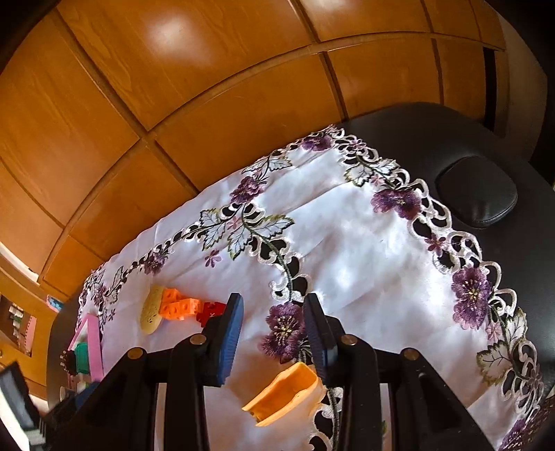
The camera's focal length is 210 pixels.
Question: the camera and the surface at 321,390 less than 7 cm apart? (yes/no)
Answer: No.

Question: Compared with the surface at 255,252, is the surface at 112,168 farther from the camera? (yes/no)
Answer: Yes.

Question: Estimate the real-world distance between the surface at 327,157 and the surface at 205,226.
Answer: 22.6 cm.

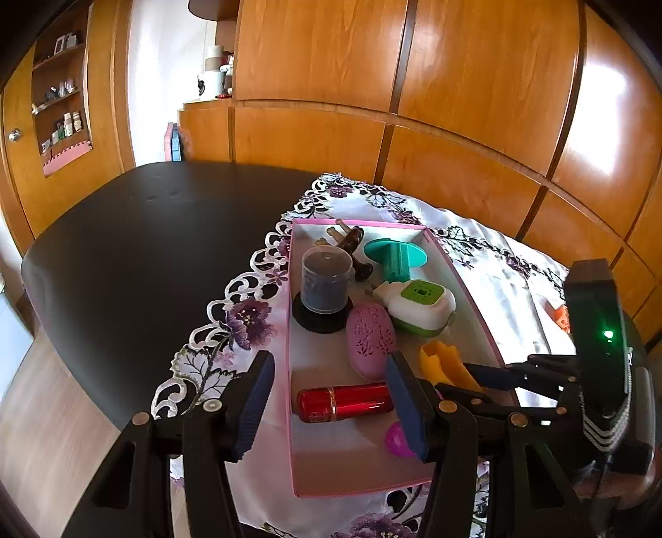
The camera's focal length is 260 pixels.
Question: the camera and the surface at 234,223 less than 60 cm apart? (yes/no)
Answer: Yes.

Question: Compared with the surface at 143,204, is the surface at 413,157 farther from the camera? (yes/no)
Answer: Yes.

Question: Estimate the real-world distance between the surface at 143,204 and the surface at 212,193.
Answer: 15.6 cm.

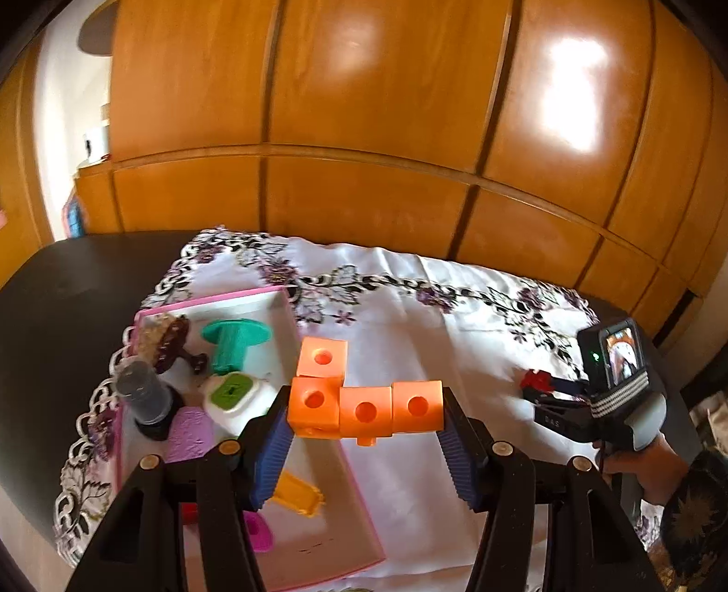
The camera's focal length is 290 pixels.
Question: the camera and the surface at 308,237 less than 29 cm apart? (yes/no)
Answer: No.

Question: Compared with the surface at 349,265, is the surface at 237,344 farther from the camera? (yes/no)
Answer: No.

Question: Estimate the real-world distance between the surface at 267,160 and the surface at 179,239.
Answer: 22.4 cm.

